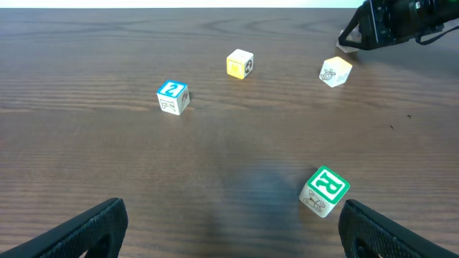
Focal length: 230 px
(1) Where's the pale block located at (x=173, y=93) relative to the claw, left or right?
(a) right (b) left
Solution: (b)
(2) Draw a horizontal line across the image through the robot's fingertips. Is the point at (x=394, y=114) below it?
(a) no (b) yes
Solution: (a)
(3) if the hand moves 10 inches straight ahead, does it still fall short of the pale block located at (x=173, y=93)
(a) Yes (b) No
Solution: (b)
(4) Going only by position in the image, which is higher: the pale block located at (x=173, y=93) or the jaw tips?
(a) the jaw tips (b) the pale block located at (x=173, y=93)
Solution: (b)
